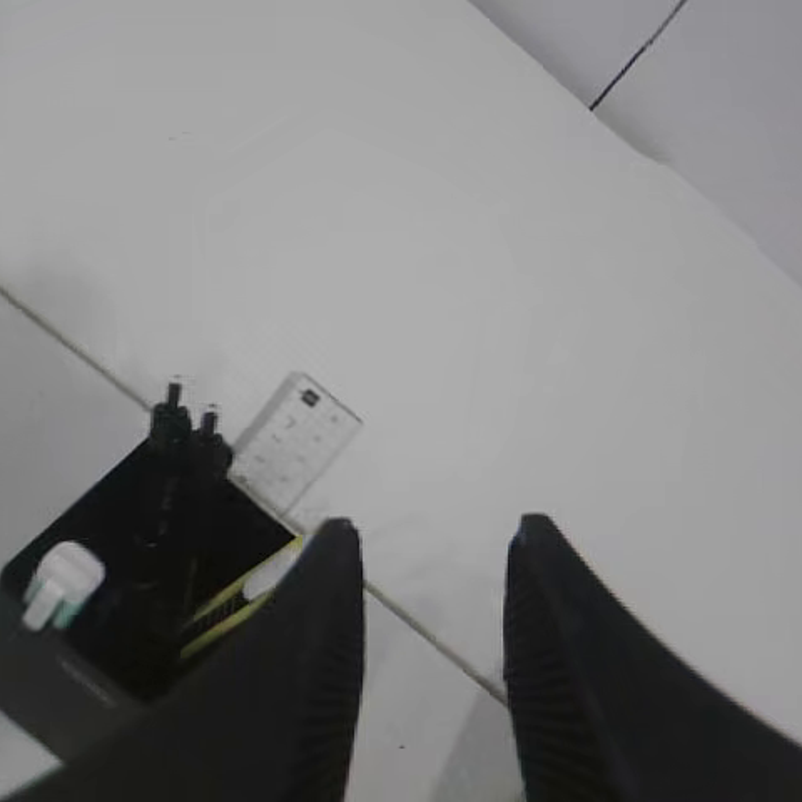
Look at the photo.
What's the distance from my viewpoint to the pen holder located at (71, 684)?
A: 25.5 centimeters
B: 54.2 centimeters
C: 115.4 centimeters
A: 25.5 centimeters
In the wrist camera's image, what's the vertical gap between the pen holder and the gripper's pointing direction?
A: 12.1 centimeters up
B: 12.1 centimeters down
B: 12.1 centimeters down
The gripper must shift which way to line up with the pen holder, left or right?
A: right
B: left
B: left
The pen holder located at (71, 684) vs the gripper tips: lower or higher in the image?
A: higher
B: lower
B: lower
